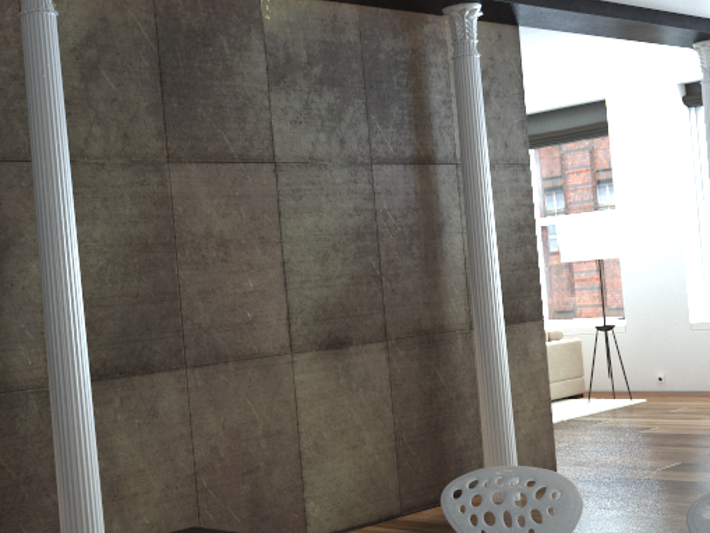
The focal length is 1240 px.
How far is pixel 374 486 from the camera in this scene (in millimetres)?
6876

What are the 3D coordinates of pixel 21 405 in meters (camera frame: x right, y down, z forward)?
(-1.45, 0.60, 5.27)

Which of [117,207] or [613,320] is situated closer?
[117,207]

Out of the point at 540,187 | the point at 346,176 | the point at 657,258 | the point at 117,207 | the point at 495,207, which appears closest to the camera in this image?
the point at 117,207

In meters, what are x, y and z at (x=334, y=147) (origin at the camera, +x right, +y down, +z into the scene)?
(-0.12, -0.65, 6.83)

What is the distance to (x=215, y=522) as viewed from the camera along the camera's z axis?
602 centimetres

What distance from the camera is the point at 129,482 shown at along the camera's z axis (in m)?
5.66

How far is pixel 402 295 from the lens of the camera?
717cm

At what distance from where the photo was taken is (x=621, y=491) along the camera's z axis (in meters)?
7.34

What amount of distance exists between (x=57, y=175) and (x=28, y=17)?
0.68 m

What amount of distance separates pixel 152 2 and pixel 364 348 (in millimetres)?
2225

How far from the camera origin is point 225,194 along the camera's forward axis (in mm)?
6225

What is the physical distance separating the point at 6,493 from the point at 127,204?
1.46m

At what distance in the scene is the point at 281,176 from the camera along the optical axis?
6522mm

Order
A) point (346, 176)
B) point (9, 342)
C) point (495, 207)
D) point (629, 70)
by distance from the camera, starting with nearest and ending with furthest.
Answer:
point (9, 342) → point (346, 176) → point (495, 207) → point (629, 70)

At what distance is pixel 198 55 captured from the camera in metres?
6.16

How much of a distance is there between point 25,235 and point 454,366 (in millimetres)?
3023

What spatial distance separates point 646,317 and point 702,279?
2.10ft

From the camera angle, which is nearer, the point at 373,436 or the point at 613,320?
the point at 373,436

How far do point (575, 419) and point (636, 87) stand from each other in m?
3.62

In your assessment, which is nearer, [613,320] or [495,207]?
[495,207]

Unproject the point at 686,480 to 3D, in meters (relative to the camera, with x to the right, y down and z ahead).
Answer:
(1.96, 1.27, 7.56)

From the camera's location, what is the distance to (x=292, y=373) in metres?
6.48
